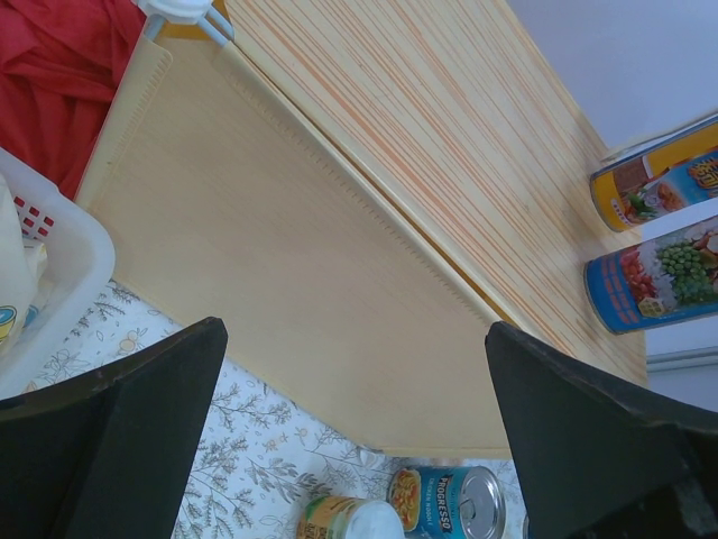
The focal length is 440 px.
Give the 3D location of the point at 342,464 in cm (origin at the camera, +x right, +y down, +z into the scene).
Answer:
(-2.3, 21.9, 50.6)

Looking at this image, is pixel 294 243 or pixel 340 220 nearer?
pixel 340 220

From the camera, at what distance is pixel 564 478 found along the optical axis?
0.297 feet

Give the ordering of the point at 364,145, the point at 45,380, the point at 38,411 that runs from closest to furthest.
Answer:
the point at 38,411, the point at 364,145, the point at 45,380

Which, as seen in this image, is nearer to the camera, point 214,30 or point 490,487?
point 214,30

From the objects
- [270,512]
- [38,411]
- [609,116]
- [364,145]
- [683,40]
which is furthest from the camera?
[609,116]

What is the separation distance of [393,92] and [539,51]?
26.0cm

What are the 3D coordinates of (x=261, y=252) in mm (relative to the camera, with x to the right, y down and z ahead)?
(-64, -16, 278)

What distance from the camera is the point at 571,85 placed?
530 millimetres

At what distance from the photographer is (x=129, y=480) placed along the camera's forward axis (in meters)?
0.095

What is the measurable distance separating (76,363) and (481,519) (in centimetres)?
43.4

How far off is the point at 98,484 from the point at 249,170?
16.9 centimetres

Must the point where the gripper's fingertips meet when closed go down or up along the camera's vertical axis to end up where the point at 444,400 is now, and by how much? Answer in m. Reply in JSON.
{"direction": "down", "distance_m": 0.080}

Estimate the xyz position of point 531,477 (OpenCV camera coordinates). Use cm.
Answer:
(4.3, 5.1, 11.0)

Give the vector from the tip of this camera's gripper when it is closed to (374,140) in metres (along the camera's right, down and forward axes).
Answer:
(0.009, -0.085, 0.066)

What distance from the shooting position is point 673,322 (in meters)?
0.307

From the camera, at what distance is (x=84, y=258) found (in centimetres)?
30.3

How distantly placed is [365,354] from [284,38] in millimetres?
222

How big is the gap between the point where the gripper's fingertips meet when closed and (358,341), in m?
0.177

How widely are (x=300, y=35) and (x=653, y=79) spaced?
1.594 ft

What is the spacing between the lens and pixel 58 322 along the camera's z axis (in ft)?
0.904

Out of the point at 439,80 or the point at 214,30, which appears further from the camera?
the point at 439,80

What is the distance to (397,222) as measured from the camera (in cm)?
21.7

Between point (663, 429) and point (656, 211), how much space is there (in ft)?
1.287

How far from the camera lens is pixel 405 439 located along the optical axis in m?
0.448

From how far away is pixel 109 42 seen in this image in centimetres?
42.3

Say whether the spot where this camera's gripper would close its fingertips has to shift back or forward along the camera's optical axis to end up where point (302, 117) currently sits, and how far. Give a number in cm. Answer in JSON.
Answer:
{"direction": "forward", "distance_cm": 4.0}
